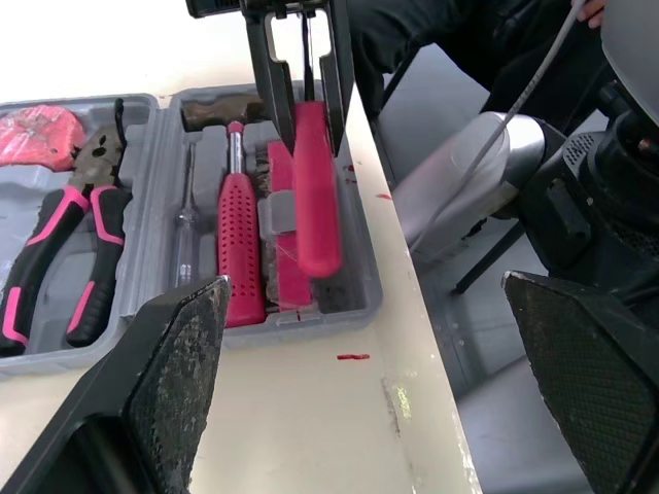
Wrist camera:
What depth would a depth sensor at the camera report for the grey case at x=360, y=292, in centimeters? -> 19.7 centimeters
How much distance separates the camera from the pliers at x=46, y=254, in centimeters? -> 21.1 centimeters
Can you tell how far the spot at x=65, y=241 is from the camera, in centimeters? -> 22.2 centimeters
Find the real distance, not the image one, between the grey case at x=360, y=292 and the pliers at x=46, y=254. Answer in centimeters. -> 16.6 centimeters
